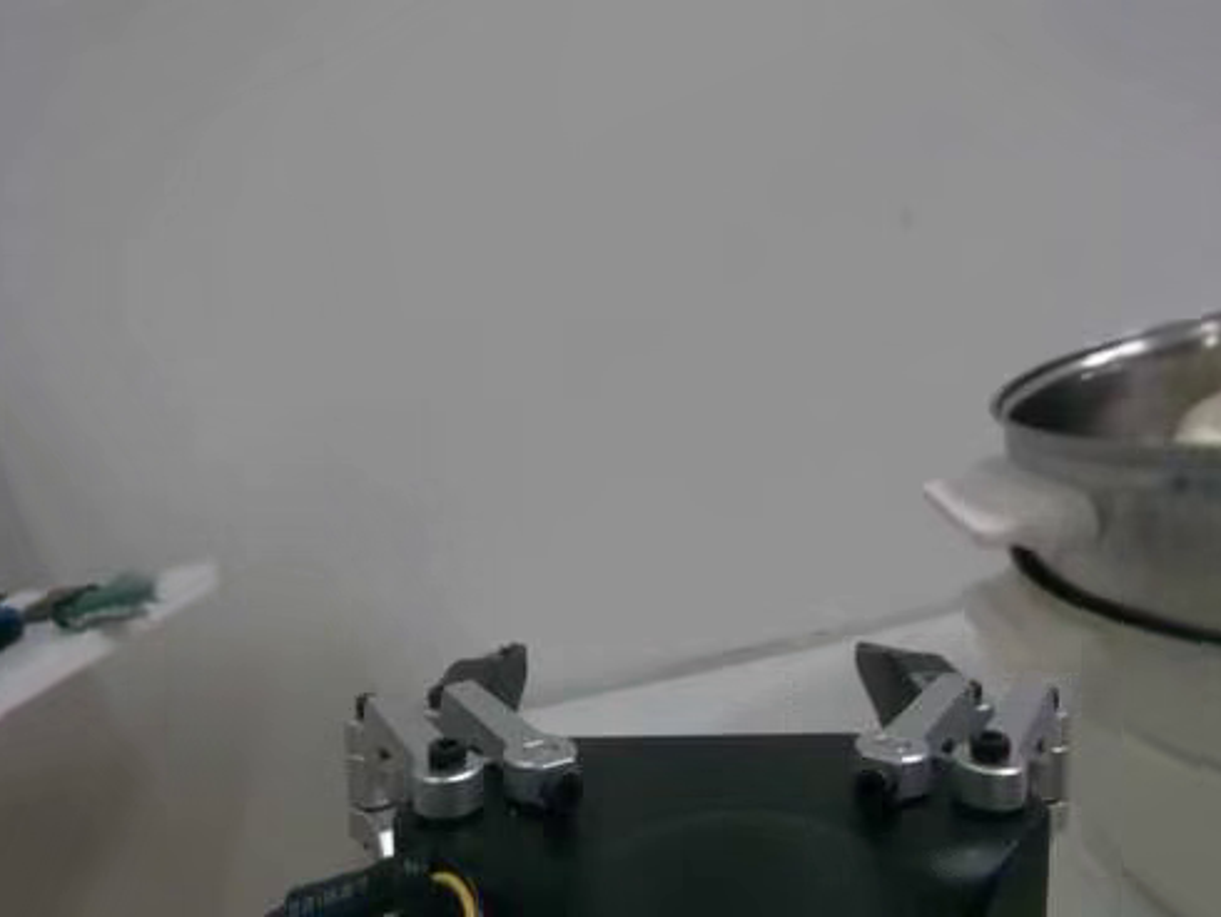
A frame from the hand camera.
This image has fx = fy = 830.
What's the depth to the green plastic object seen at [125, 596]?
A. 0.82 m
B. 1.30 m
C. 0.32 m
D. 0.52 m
D
